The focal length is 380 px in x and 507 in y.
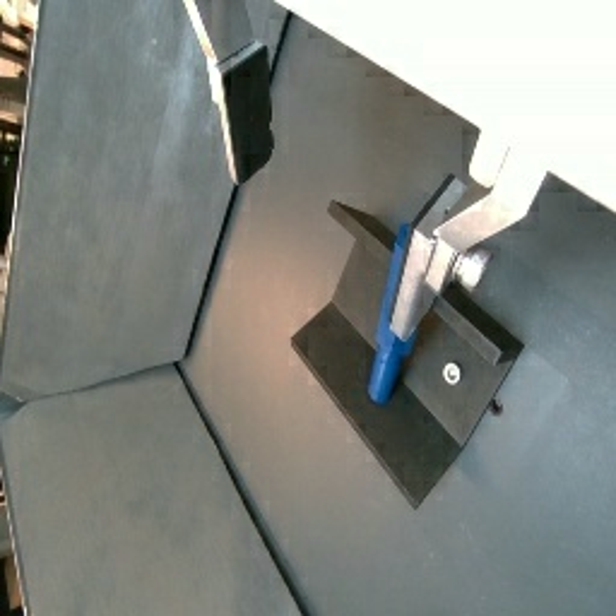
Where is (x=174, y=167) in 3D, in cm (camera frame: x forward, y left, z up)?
(36.7, 12.4, 10.3)

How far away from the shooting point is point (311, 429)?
31.2cm

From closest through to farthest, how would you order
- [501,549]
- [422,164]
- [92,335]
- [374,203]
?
[501,549] < [422,164] < [374,203] < [92,335]

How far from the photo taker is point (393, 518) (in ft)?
0.861

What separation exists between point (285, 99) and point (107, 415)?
0.327 m

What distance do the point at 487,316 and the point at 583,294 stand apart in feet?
0.152

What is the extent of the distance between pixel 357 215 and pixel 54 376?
1.328 feet

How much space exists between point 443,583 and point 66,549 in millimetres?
349

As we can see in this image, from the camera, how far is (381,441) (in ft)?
0.760

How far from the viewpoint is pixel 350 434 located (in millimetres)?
287

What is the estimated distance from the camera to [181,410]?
1.364 ft

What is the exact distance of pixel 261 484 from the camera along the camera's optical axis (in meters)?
0.352

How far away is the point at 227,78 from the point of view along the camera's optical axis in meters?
0.137

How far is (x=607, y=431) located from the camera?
0.609 feet

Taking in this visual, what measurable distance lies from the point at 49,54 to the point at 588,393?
459 mm

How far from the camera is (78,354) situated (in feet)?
1.430

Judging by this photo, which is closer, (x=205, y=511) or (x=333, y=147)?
(x=333, y=147)

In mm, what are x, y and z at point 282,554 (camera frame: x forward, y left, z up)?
(333, 16, -165)

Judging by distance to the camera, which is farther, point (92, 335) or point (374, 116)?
point (92, 335)

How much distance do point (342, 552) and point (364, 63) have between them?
28.1 centimetres

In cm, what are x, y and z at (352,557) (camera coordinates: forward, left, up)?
(28.4, -3.9, -14.3)

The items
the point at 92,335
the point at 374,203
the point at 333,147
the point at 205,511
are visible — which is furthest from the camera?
the point at 92,335
